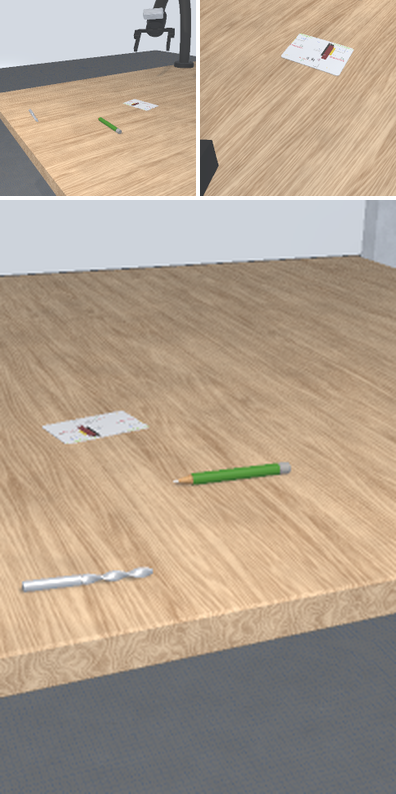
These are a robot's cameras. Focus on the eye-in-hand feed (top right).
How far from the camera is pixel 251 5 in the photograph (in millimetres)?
419

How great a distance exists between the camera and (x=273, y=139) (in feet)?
0.843

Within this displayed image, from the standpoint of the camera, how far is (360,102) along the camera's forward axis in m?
0.271

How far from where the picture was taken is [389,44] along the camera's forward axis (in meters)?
0.320

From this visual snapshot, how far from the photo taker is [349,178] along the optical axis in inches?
8.75

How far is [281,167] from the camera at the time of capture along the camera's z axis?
0.237 meters

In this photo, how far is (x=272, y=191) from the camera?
8.80 inches

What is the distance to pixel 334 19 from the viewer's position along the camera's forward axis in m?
0.365
